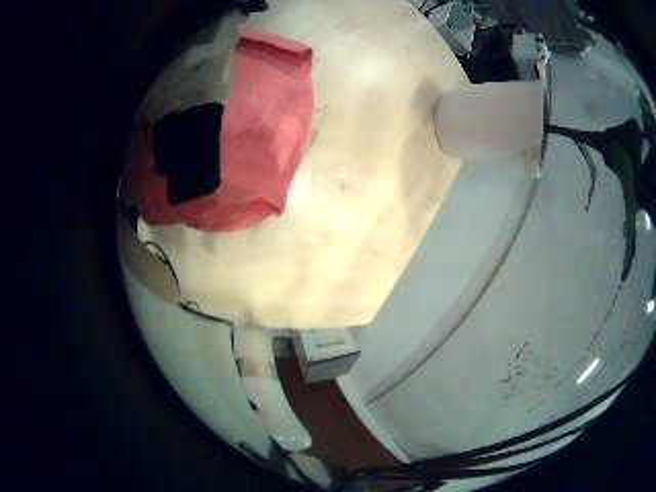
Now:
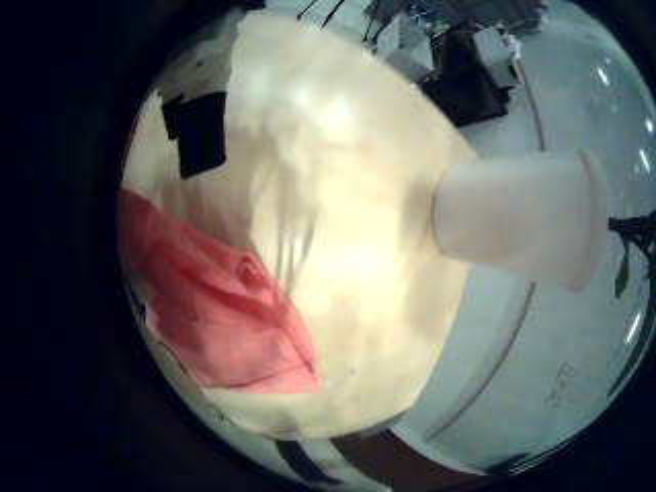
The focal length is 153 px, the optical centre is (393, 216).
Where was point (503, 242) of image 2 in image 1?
[475, 114]
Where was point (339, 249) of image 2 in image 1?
[378, 82]
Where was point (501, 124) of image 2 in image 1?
hidden
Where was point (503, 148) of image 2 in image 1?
hidden
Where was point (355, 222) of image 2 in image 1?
[391, 76]
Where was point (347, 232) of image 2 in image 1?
[385, 77]
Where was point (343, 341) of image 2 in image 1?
[351, 145]
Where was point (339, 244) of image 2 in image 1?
[378, 80]
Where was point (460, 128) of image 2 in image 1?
hidden
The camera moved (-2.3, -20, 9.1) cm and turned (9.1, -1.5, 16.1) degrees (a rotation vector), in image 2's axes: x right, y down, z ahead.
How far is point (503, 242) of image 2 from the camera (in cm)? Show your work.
Same point in image 1: (475, 114)
Lens distortion: too large to triangulate
Estimated depth: about 14.5 cm
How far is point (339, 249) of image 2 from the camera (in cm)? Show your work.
Same point in image 1: (378, 82)
Lens distortion: too large to triangulate
Estimated depth: about 13.9 cm
